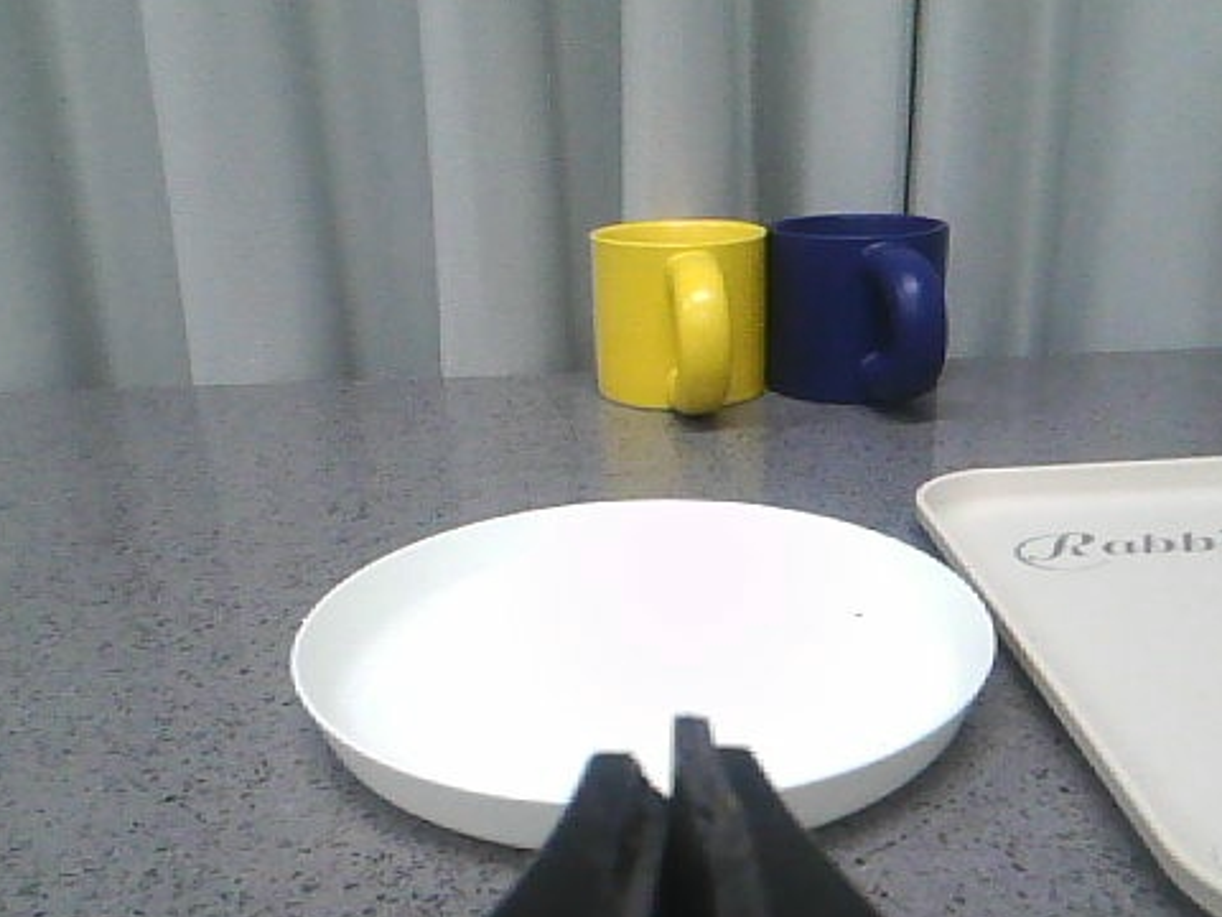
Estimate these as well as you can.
Would the yellow mug be too wide to fit between fingers spread 20 cm apart?
A. Yes
B. No
Answer: B. No
If someone dragged the yellow mug to the plate seen at column 512, row 648, would that drag bring the object closer to the camera or farther from it?
A. farther
B. closer
Answer: B. closer
Starting at the plate seen at column 512, row 648 in the picture, would you move down or up to reach the yellow mug?
A. down
B. up
Answer: B. up
